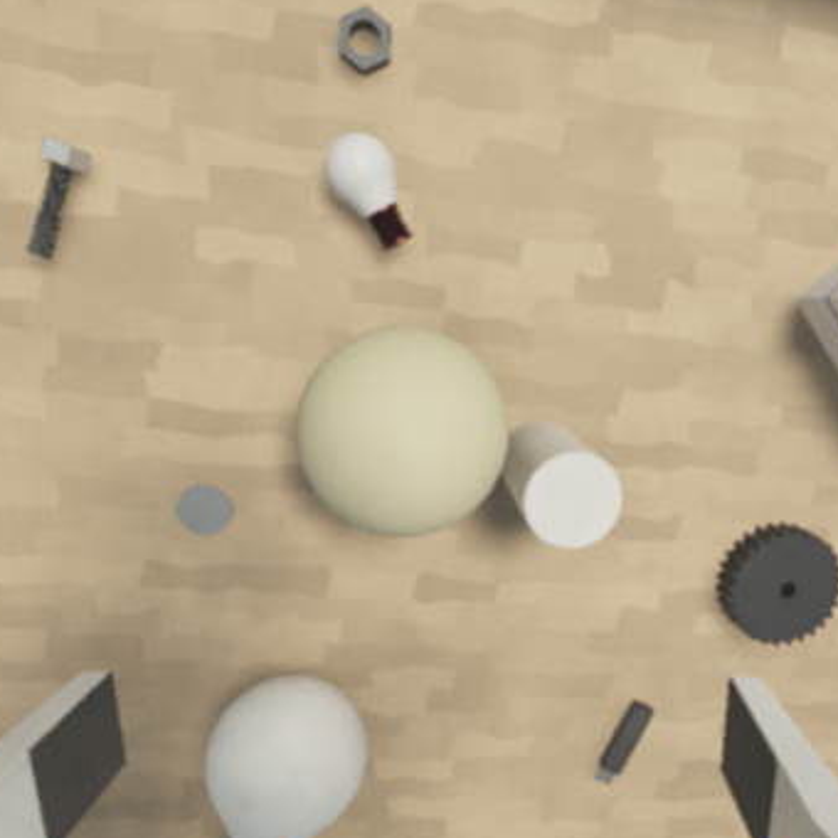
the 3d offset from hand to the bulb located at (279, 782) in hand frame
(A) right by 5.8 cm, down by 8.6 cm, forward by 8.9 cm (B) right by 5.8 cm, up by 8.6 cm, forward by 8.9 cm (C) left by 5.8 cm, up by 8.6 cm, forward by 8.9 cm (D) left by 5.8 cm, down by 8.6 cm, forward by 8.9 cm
(D)
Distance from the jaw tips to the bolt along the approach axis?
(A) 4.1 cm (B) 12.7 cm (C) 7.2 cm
(B)
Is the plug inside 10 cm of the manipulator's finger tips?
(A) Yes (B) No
(B)
